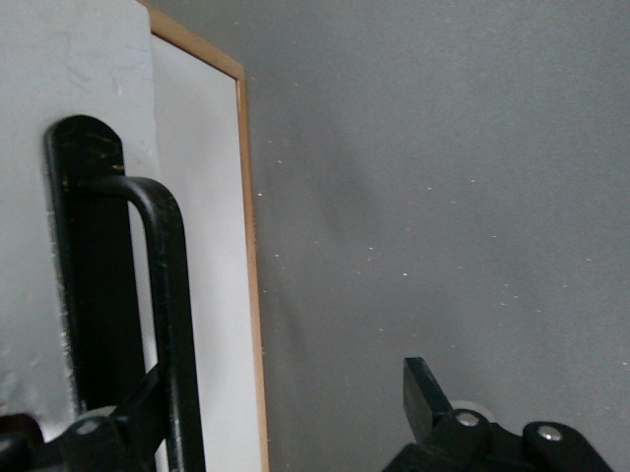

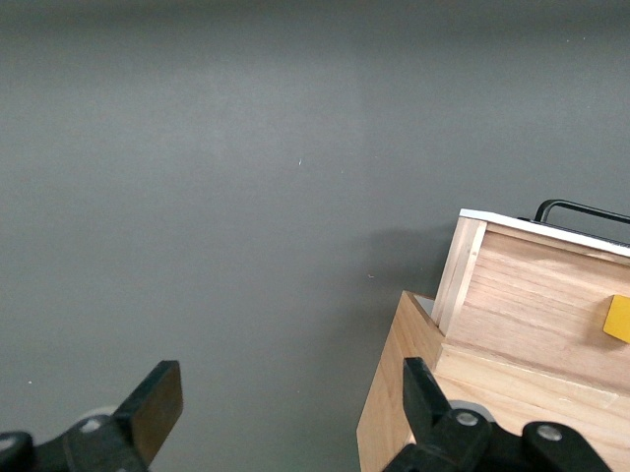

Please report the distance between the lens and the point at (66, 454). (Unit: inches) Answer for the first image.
4 inches

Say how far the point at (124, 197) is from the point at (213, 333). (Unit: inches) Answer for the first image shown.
5 inches

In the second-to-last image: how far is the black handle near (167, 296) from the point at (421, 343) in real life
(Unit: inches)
8 inches

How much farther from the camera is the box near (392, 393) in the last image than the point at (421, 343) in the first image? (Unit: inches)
9 inches

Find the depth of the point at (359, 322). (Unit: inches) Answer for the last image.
24 inches

